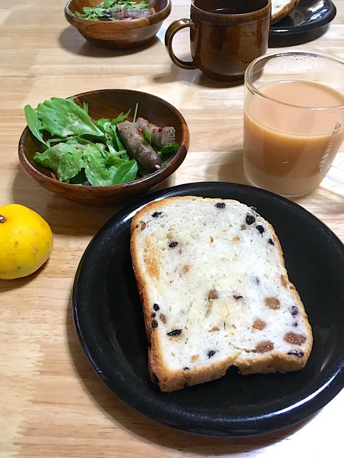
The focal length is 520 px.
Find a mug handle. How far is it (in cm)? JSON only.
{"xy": [170, 38], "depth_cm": 58.3}
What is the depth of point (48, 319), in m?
0.397
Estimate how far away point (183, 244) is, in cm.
41.2
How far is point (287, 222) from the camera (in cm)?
42.8
